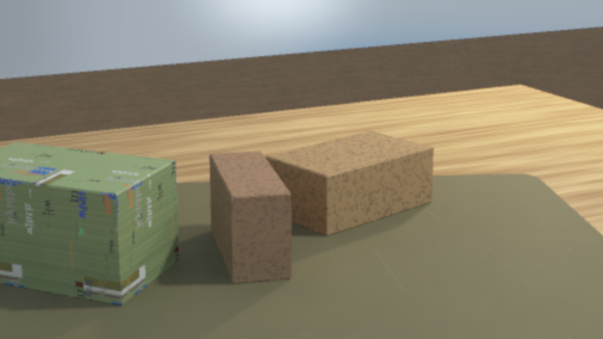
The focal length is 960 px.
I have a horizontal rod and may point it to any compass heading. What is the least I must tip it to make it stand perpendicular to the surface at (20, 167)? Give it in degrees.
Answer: 90
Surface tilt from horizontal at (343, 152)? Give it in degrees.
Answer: 0
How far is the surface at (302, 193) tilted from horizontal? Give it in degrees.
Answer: 90
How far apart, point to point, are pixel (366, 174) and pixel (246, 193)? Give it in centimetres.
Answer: 10
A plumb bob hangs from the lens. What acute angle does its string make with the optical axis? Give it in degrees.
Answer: 73
